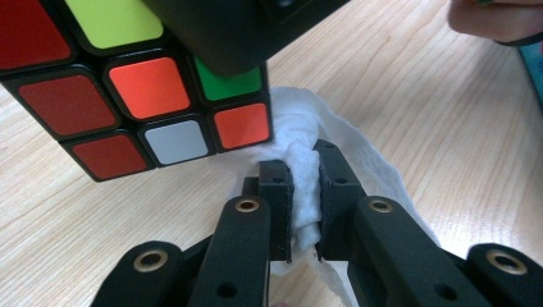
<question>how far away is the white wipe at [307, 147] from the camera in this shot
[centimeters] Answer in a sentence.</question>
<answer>The white wipe at [307, 147] sits 11.0 cm from the camera.</answer>
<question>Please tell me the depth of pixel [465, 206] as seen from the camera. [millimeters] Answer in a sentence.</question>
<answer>Pixel [465, 206] sits 141 mm from the camera.</answer>
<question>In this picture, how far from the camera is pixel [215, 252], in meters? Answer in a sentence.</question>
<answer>Pixel [215, 252] has a depth from the camera of 0.066 m.</answer>
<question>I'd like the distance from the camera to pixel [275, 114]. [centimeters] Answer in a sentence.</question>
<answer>From the lens, pixel [275, 114] is about 11.8 cm away.</answer>
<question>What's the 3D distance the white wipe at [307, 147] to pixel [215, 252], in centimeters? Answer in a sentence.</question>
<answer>The segment joining the white wipe at [307, 147] and pixel [215, 252] has a length of 5.8 cm.</answer>
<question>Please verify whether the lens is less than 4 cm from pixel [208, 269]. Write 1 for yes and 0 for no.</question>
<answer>0</answer>
